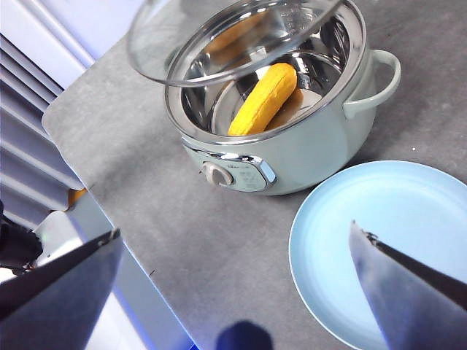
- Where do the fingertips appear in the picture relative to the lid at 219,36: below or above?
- Below.
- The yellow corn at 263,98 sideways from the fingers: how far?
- Right 3.1 cm.
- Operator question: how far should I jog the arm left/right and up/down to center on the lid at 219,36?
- Left 2.6 cm / up 8.5 cm.
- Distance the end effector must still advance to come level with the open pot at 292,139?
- 19.4 cm.
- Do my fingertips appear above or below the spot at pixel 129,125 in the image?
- Below.
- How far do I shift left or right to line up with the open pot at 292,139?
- Right 5.2 cm.
